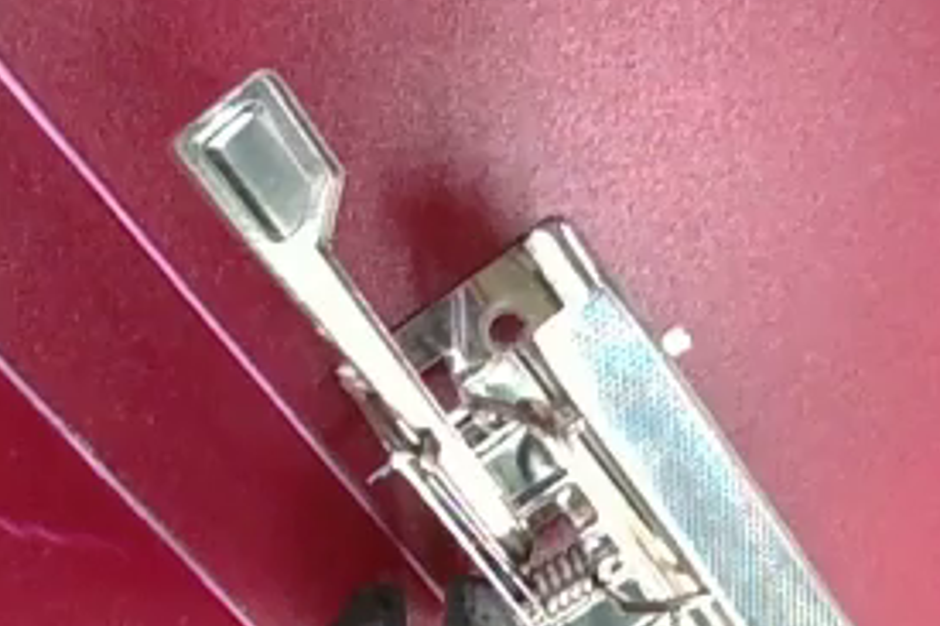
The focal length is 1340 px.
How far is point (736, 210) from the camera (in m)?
0.14
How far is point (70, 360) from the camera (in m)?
0.13
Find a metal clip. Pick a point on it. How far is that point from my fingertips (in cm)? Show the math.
Where the fingertips would meet: at (419, 612), depth ≈ 14.9 cm
Metal clip: at (534, 412), depth ≈ 13.9 cm
Forward = object depth − fingertip depth = 13.9 − 14.9 = -1.0 cm
Right of the fingertips ≈ 1.2 cm
Down from the fingertips ≈ -2.2 cm
Distance = √(forward² + right² + down²) = √((-1.0)² + 1.2² + (-2.2)²) = 2.7 cm
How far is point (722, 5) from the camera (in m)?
0.13
